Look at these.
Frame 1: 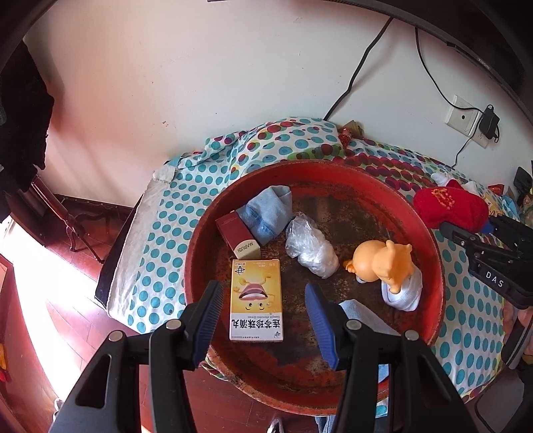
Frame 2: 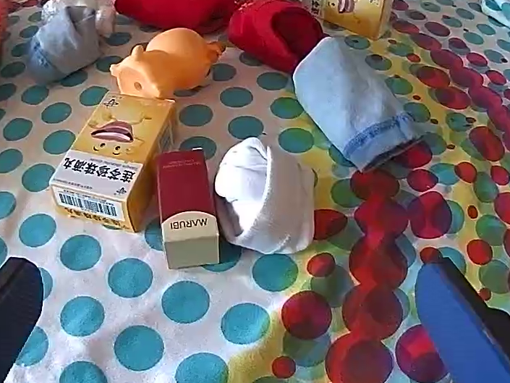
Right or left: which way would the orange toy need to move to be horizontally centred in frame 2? Right.
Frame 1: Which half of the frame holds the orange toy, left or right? Right.
